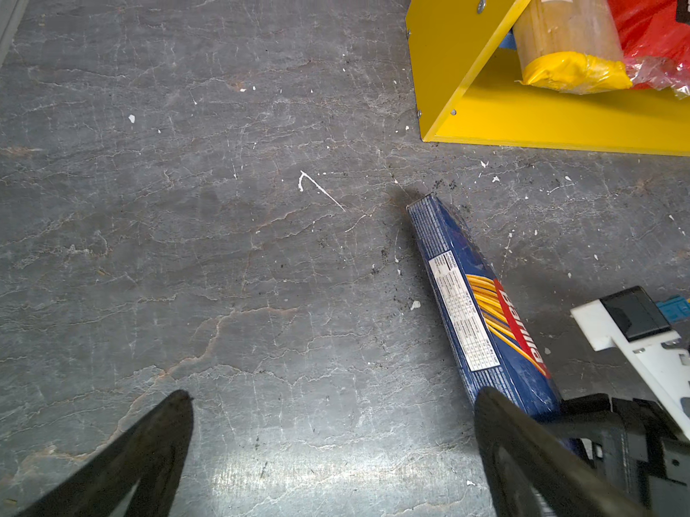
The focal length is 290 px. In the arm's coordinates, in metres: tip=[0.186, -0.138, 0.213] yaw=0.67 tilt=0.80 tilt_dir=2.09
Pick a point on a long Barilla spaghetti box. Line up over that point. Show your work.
Long Barilla spaghetti box: pixel (497, 354)
Where the gripper would land: (300, 370)
Gap right in the picture: about 0.159 m
Gap up in the picture: about 0.014 m
Picture right, in the arm's axes = (cos(yaw), sin(yaw)) = (cos(0.67), sin(0.67)) = (0.784, 0.621)
Picture up, in the arm's axes = (-sin(yaw), cos(yaw)) = (-0.621, 0.784)
Move = gap right * picture right + gap up * picture up = 0.159 * (0.784, 0.621) + 0.014 * (-0.621, 0.784) = (0.116, 0.110) m
Target = tip + move = (0.186, -0.138) + (0.116, 0.110) = (0.302, -0.028) m
Distance to move = sqrt(0.116^2 + 0.110^2) = 0.160 m
Lined up to begin with (within 0.02 m)? 0.160 >= 0.02, so no
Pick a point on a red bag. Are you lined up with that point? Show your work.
Red bag: pixel (660, 27)
Where the gripper would land: (300, 370)
Gap right in the picture: about 0.254 m
Gap up in the picture: about 0.230 m
Picture right, in the arm's axes = (cos(yaw), sin(yaw)) = (cos(0.67), sin(0.67)) = (0.784, 0.621)
Picture up, in the arm's axes = (-sin(yaw), cos(yaw)) = (-0.621, 0.784)
Move = gap right * picture right + gap up * picture up = 0.254 * (0.784, 0.621) + 0.230 * (-0.621, 0.784) = (0.056, 0.338) m
Target = tip + move = (0.186, -0.138) + (0.056, 0.338) = (0.242, 0.200) m
Distance to move = sqrt(0.056^2 + 0.338^2) = 0.343 m
Lined up (within 0.02 m)? 0.343 >= 0.02, so no
